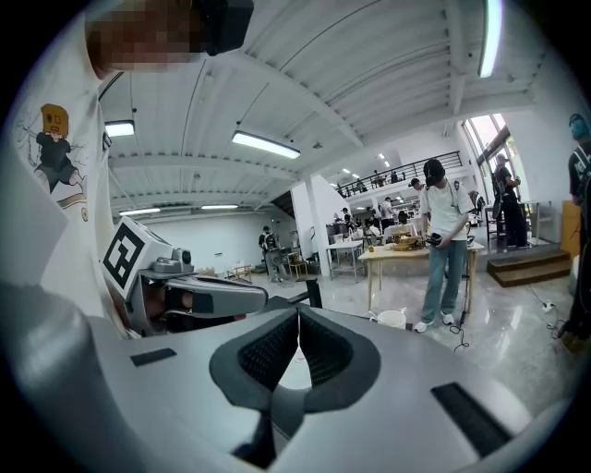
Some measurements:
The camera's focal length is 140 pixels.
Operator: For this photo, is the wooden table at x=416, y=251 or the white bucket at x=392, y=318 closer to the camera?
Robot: the white bucket
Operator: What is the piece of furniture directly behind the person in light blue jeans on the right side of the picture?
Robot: A wooden table
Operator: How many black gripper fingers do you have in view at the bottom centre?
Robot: Two
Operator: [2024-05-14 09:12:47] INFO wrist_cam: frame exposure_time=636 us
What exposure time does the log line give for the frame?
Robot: The log line gives an exposure time of 636 us.
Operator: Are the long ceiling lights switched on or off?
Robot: The ceiling lights are switched on.
